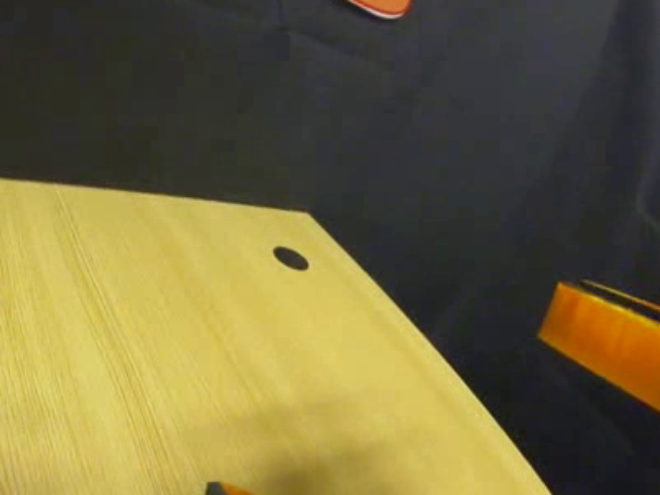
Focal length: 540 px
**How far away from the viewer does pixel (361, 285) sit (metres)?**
0.808 m.

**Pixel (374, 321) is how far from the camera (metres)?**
0.734 m.

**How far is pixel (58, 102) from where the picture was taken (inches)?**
21.5 in.

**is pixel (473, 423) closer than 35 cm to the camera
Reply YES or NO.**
NO.

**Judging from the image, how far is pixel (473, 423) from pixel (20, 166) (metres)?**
0.702 m.

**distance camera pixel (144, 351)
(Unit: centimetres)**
46.4 cm.

